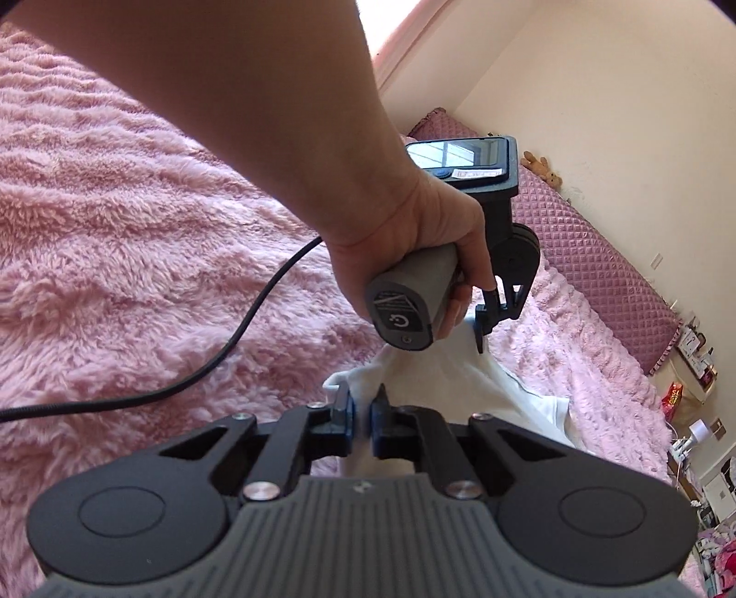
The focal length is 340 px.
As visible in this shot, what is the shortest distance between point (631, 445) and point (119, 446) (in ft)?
2.84

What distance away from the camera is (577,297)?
144.7 cm

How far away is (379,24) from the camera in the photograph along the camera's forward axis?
1.14m

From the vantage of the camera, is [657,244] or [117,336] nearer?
[117,336]

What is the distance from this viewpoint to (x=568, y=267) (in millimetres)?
1559

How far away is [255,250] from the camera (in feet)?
0.70

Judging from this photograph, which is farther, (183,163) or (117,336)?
(183,163)

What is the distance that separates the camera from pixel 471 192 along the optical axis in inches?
6.66

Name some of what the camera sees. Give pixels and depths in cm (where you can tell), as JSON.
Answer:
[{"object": "blanket", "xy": [138, 230], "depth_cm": 15.9}, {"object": "quilted mauve headboard cushion", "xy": [597, 258], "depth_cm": 150.3}, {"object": "black cable", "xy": [206, 368]}]

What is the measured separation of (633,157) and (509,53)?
109.1 cm

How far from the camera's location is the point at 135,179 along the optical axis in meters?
0.19

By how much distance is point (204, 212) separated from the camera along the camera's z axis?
0.21m

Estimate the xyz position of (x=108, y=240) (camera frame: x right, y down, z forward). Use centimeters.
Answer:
(-12.9, -3.5, 13.7)

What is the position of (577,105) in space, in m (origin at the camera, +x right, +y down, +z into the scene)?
(1.376, -1.310, 1.603)

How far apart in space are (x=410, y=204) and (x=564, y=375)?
23.46 inches

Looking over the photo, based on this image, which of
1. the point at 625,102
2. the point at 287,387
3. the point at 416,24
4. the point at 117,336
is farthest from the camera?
the point at 625,102

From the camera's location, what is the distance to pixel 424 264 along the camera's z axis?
0.441ft

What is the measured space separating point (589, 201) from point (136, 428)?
2.26 m
